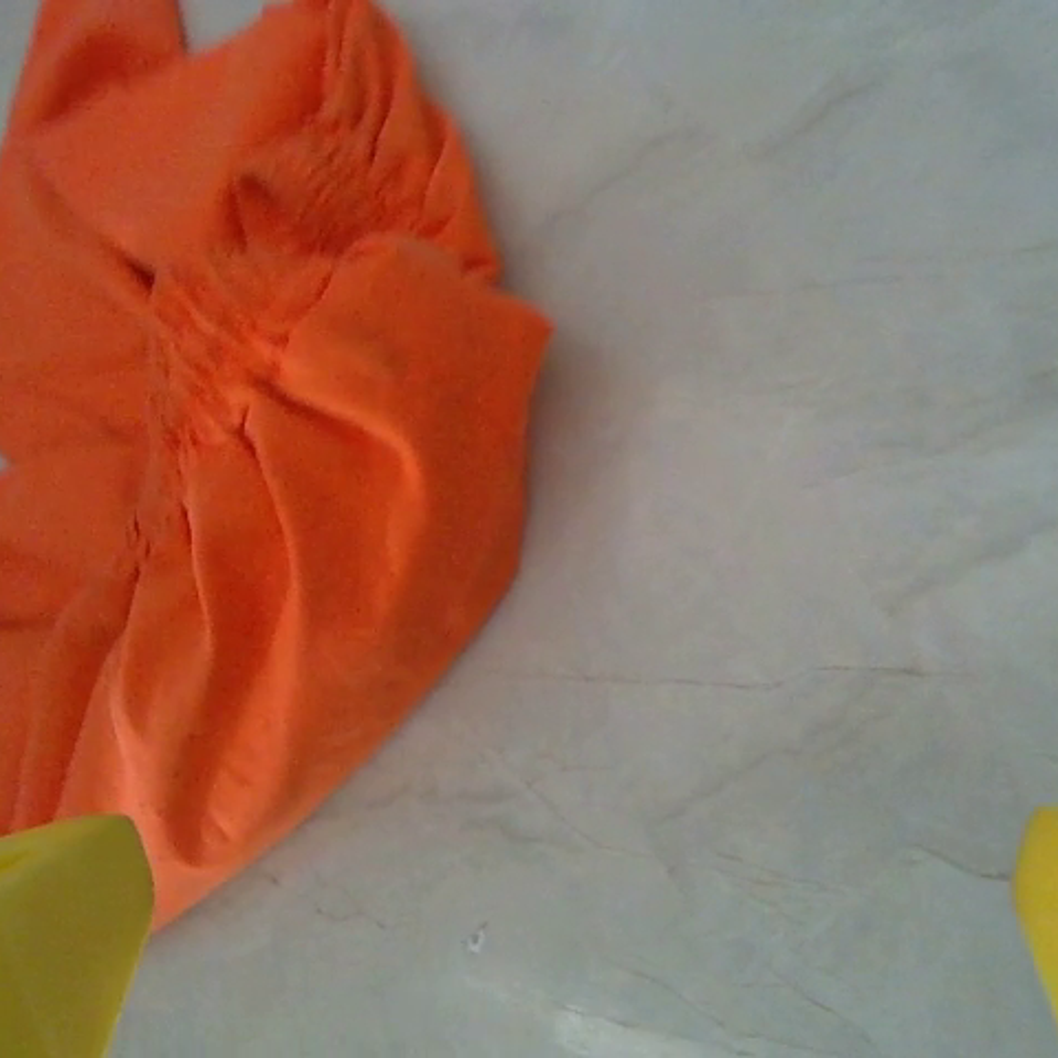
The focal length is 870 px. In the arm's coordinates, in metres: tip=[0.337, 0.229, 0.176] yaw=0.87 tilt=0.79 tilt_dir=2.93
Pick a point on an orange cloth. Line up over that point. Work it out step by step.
Orange cloth: pixel (239, 353)
Where the gripper would land: (834, 774)
Offset right in the picture ≈ -0.134 m
Offset up in the picture ≈ 0.114 m
Picture right, in the arm's axes = (cos(yaw), sin(yaw)) = (cos(0.87), sin(0.87)) = (0.645, 0.764)
Picture up, in the arm's axes = (-sin(yaw), cos(yaw)) = (-0.764, 0.645)
Move = offset right * picture right + offset up * picture up = -0.134 * (0.645, 0.764) + 0.114 * (-0.764, 0.645) = (-0.174, -0.029) m
Goal = tip + move = (0.337, 0.229) + (-0.174, -0.029) = (0.163, 0.200) m
Distance to move = sqrt((-0.174)^2 + (-0.029)^2) = 0.176 m
Lined up already (within 0.02 m)? 0.176 >= 0.02, so no
